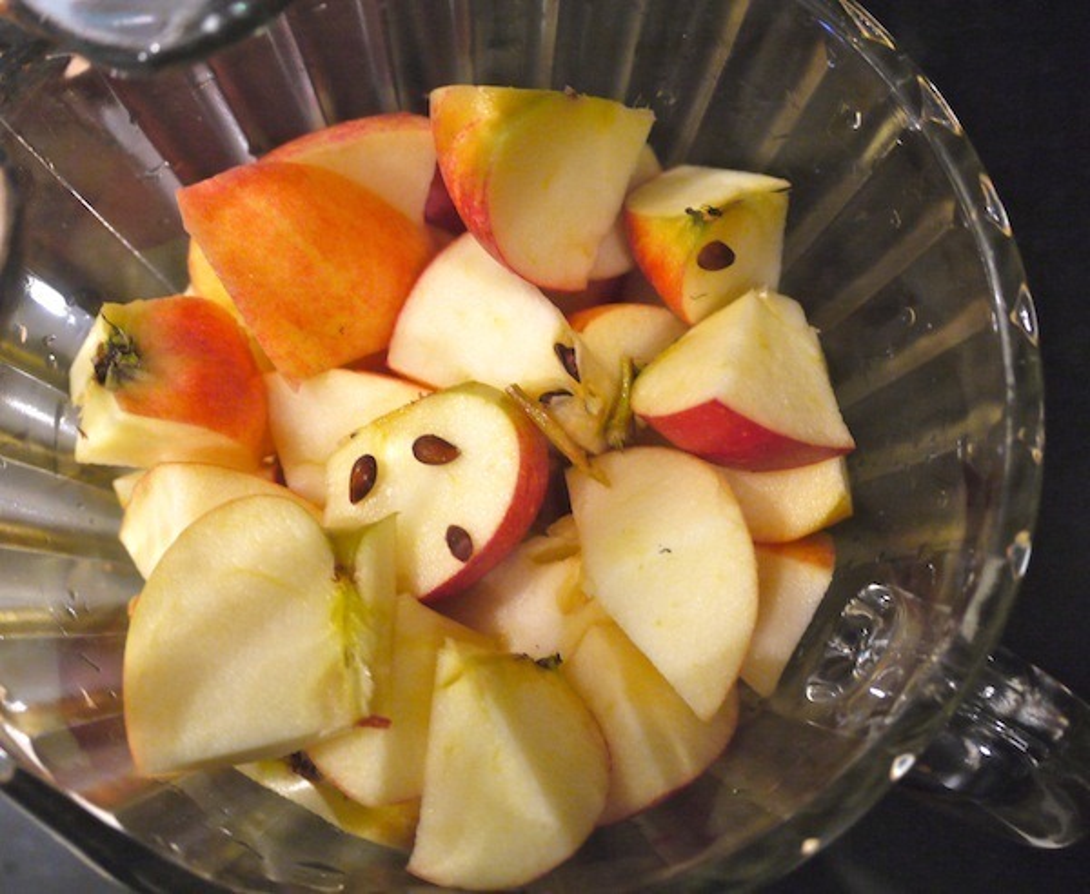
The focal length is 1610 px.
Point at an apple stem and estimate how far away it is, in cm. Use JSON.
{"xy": [553, 431], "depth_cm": 28.7}
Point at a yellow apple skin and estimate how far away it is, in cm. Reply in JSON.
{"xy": [306, 260], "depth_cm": 29.9}
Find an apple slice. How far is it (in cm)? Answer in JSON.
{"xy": [244, 642], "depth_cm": 27.3}
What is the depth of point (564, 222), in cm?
29.5
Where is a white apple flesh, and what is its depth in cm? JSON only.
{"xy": [669, 564], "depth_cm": 27.8}
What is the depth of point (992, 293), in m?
0.281
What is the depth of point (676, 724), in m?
0.277
